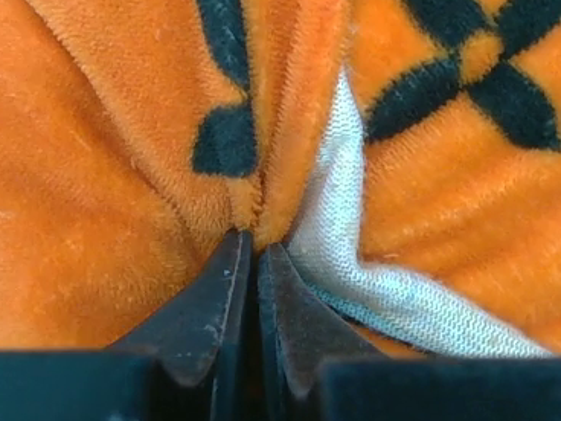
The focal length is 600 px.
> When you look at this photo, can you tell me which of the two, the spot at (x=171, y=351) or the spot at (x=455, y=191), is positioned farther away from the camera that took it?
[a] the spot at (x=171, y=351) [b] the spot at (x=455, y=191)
b
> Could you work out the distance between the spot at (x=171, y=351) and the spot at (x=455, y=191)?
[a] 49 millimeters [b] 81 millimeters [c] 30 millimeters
b
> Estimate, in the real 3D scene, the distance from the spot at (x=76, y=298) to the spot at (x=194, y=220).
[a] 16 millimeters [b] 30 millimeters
b
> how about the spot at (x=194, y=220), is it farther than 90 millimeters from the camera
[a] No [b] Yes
b
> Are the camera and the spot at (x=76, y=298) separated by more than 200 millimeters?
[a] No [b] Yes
a
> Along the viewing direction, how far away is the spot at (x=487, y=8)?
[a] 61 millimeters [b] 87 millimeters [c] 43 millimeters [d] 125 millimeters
d
